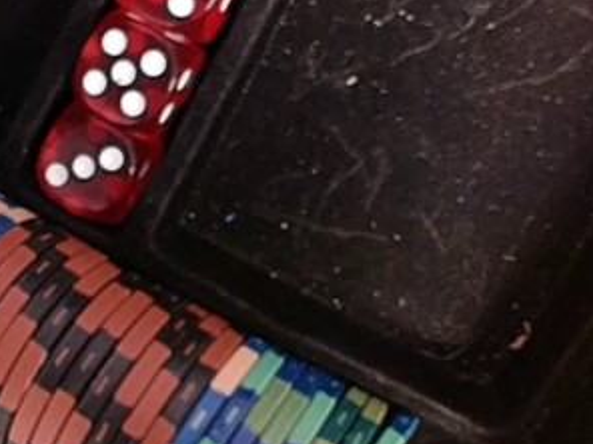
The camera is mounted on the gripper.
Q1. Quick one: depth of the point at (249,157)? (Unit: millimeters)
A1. 116 mm

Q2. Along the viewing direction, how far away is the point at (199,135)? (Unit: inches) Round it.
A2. 4 in

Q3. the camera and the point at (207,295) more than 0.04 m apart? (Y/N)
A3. Y

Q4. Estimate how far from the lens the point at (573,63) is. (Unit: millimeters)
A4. 110 mm

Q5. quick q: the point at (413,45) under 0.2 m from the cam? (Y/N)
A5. Y

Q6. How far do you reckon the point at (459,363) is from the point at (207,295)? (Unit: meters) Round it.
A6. 0.05 m

